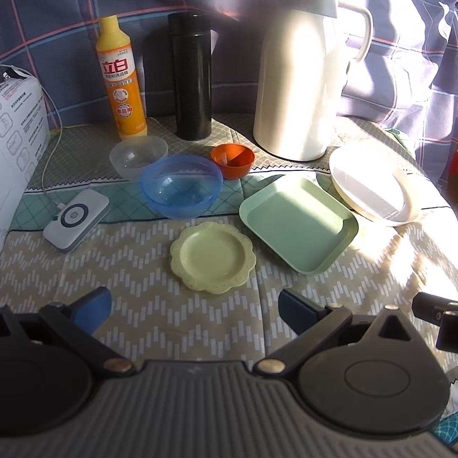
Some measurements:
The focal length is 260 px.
Query: I'm wondering whether the blue bowl near x=181, y=186 is less wide than 20 centimeters. True or false?
Result: true
Query: is the yellow plate near x=212, y=261 over 5 centimeters wide
True or false?
Result: true
Query: If you measured straight from the green tray near x=298, y=224 to the patterned cloth near x=127, y=268 with a ruler, what would you get?
Result: approx. 22.8 centimeters
Query: Need to know the nearer one: the yellow plate near x=212, y=261 or the blue bowl near x=181, y=186.
Result: the yellow plate
Query: Which one is more distant from the lens: the white plate near x=374, y=190 or the patterned cloth near x=127, y=268?
Result: the white plate
